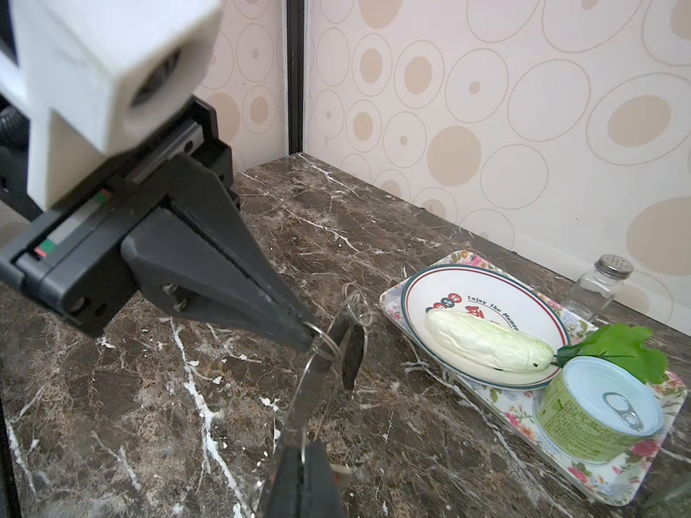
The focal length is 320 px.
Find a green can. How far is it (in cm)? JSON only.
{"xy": [596, 410], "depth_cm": 28.1}
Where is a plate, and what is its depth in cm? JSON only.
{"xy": [457, 287], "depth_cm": 46.7}
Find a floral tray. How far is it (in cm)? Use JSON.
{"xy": [612, 481], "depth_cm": 29.6}
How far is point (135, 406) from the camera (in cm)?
34.3
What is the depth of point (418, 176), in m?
0.678
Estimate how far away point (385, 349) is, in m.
0.404
